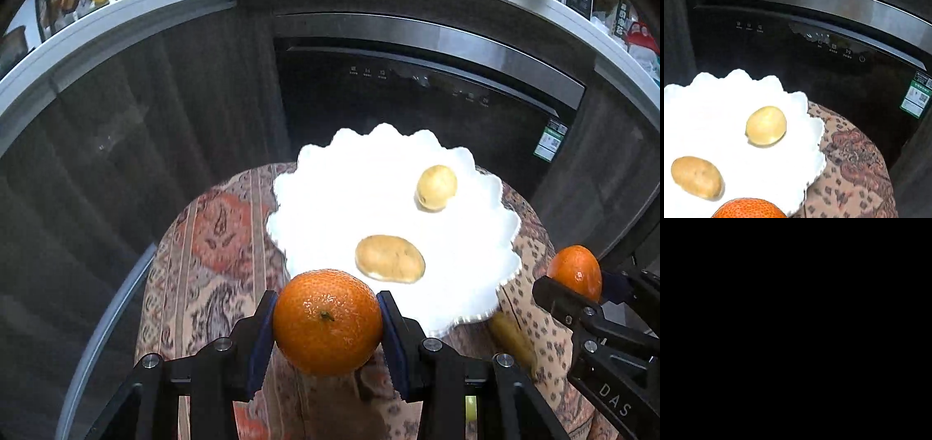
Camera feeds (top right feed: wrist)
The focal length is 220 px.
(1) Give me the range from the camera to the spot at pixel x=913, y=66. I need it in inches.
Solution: Roughly 13.6 in.
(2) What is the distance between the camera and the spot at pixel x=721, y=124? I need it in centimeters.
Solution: I'd estimate 34.6 cm.
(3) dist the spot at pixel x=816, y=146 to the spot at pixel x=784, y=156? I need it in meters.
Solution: Just about 0.061 m.
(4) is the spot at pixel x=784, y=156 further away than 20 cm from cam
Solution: yes
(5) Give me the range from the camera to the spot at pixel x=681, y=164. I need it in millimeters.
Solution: 243 mm, roughly.
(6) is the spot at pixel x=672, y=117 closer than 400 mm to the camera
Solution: yes
